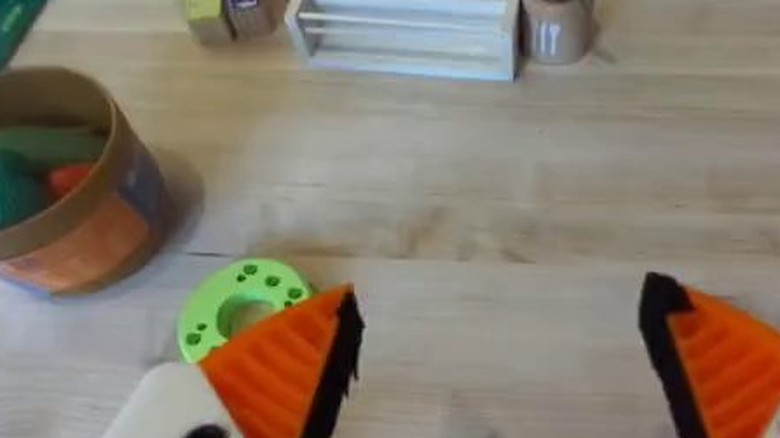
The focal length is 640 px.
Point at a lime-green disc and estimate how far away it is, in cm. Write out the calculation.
Location: (257, 287)
Opposite edges: (178, 333), (290, 268)
Size in pixels = sqrt((290 - 178)^2 + (333 - 268)^2) = 129 px
Physical size: about 8.3 cm
Distance = focal length * physical size / size in pixels = 640 * 8.3 / 129 = 41.2 cm
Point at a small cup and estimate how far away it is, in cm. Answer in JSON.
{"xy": [559, 20], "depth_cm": 51.4}
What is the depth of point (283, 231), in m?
0.480
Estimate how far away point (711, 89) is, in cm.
53.5
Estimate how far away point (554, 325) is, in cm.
43.6
